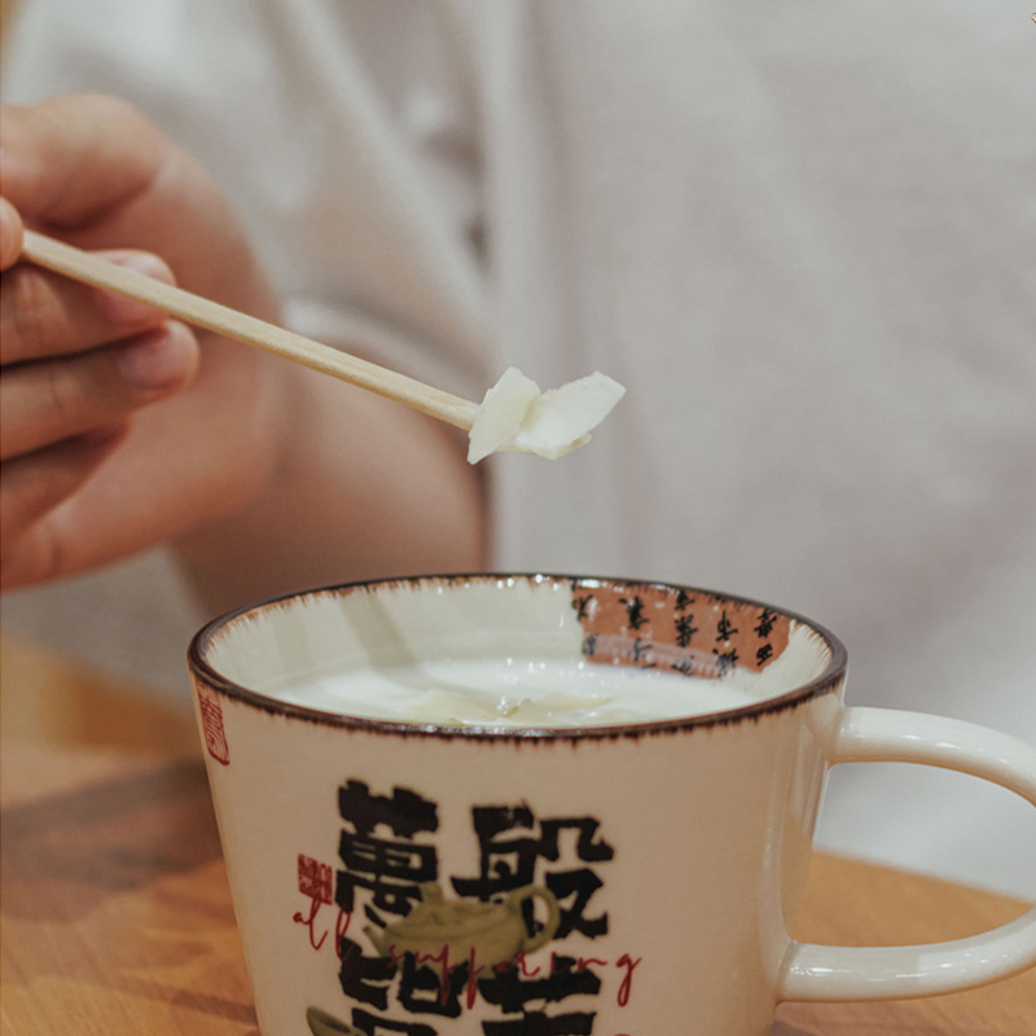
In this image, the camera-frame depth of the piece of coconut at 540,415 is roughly 11.4 in.
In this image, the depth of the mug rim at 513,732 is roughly 8.5 in.
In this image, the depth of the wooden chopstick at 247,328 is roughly 11.6 in.
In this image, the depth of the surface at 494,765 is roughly 8.6 in.
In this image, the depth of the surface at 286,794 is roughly 9.0 in.
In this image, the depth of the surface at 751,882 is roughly 9.2 in.
